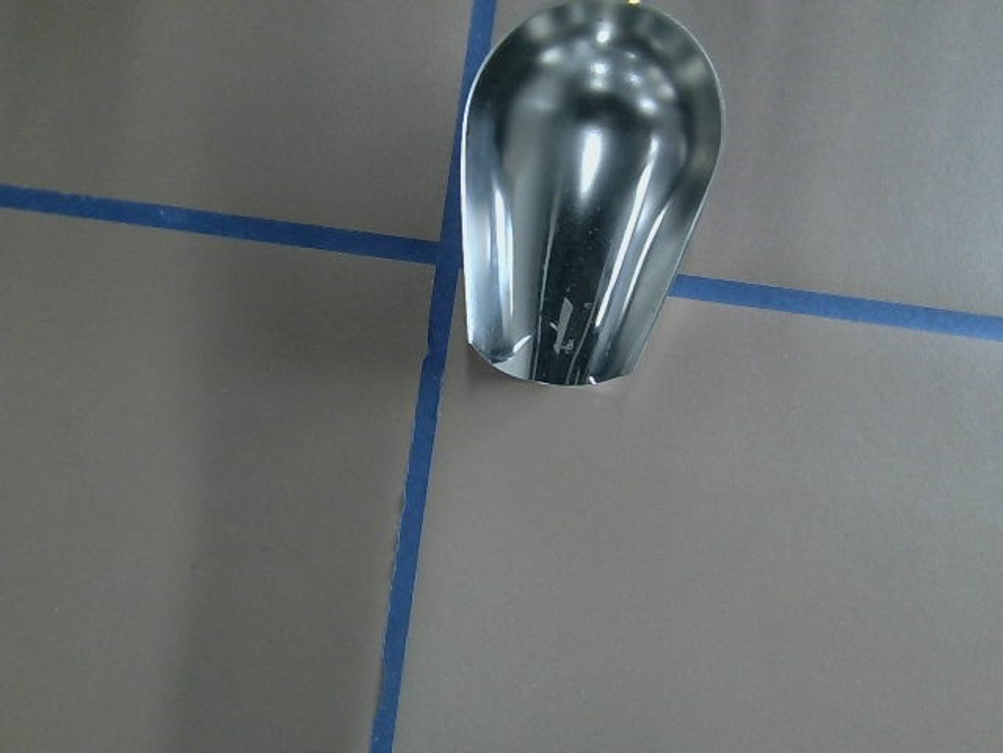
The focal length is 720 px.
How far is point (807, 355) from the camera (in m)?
0.31
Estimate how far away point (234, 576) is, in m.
0.32
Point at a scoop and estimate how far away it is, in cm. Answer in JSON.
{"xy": [586, 221], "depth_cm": 28.6}
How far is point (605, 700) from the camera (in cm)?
32.1
